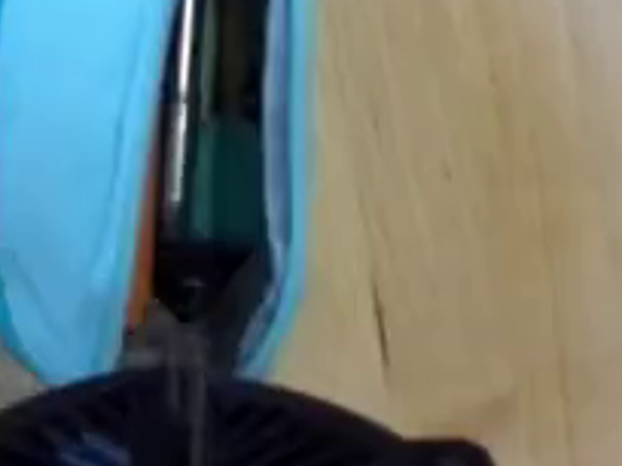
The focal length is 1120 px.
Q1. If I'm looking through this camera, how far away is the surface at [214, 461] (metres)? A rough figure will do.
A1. Close to 0.17 metres.

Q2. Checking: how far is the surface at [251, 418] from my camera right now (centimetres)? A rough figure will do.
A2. I'd say 17 centimetres.

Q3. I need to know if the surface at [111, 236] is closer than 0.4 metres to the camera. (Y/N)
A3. Y

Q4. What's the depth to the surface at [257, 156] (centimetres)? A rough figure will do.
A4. Close to 34 centimetres.

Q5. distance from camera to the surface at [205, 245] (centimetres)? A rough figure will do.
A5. Around 33 centimetres.

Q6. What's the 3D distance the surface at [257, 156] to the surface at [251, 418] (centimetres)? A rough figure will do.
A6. Somewhere around 17 centimetres.

